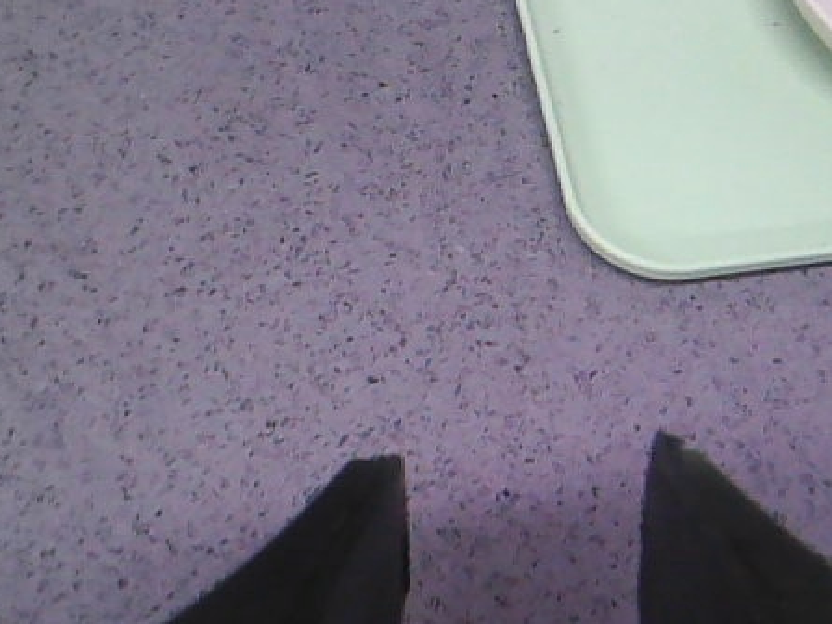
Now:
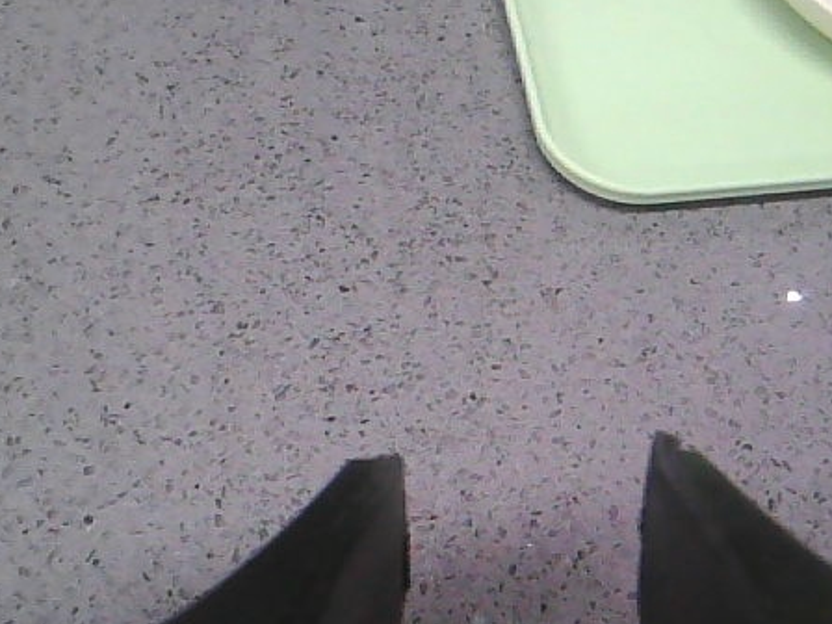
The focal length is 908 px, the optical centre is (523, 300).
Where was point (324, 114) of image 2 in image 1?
[349, 189]
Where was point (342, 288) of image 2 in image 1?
[370, 380]
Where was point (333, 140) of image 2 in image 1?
[359, 217]
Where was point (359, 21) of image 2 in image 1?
[382, 86]
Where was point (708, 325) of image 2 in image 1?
[750, 408]
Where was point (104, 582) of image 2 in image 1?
out of view
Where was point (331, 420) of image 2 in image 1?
hidden
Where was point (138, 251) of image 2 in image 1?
[165, 347]
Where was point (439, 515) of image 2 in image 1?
out of view
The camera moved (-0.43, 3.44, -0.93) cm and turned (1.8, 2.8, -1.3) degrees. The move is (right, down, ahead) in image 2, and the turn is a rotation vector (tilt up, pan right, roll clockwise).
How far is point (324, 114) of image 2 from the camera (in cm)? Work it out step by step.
Match in image 1: (349, 189)
Lens distortion: small
With the camera's turn undone = (349, 189) rotated by (-1.8, -2.8, 1.3) degrees = (305, 212)
Parallax in y = 212 - 114 = 98 px
Pixels from centre = 212 - 300 = -88 px
Depth = (focal length * move down - pixels from centre * move ahead) / parallax = (908 * 3.44 - (-88) * (-0.93)) / 98 = (3123.52 - 81.84) / 98 = 3041.68 / 98 = 31.0 cm
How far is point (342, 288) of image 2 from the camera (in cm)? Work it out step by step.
Match in image 1: (370, 380)
Lens distortion: small
With the camera's turn undone = (370, 380) rotated by (-1.8, -2.8, 1.3) degrees = (321, 406)
Parallax in y = 406 - 288 = 118 px
Pixels from centre = 406 - 300 = 106 px
Depth = (focal length * move down - pixels from centre * move ahead) / parallax = (908 * 3.44 - 106 * (-0.93)) / 118 = (3123.52 - (-98.58)) / 118 = 3222.1 / 118 = 27.3 cm
